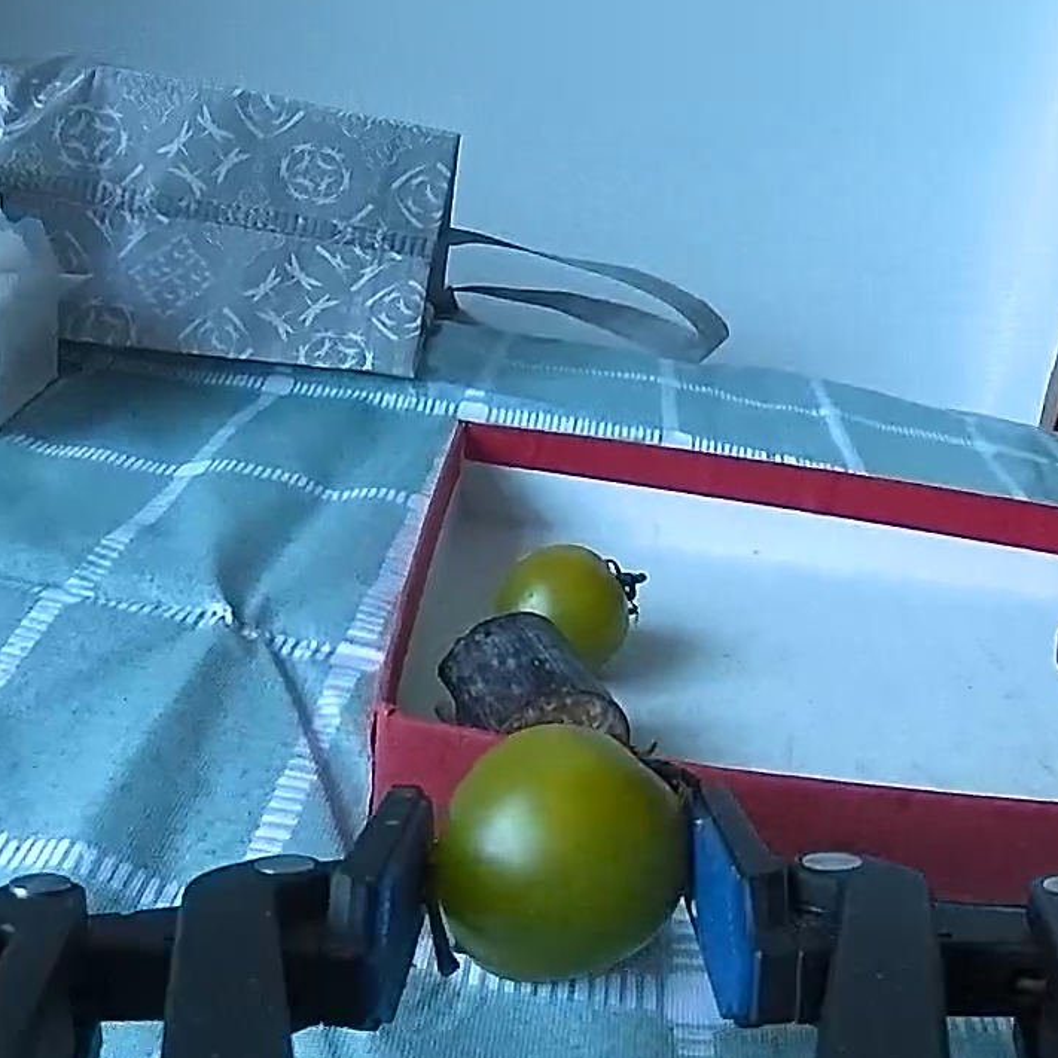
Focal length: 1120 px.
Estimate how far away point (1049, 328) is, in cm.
72.4
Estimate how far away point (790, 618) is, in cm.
35.2
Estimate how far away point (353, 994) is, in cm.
9.6
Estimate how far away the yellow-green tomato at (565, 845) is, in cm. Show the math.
True size ≈ 3.1 cm
Endpoints: (474, 958), (637, 759)
Size in the image = √((637 - 474)² + (958 - 759)²) = 257 px
Distance from the camera = focal length · true size / size in the image = 1120 · 3.1 / 257 = 13.5 cm
